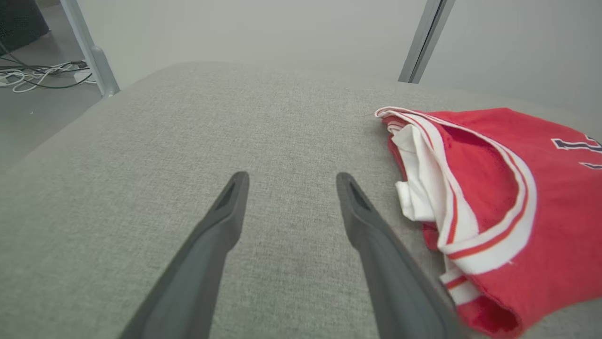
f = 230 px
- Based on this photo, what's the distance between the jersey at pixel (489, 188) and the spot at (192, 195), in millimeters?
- 209 millimeters
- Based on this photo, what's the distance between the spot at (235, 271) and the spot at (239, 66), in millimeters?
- 346 millimeters
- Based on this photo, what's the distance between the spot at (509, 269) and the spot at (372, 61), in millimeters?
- 633 millimeters
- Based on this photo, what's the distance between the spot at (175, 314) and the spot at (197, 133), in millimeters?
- 199 millimeters
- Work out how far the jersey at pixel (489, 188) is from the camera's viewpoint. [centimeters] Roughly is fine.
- 15 centimeters
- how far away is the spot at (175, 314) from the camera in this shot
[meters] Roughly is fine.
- 0.05 meters
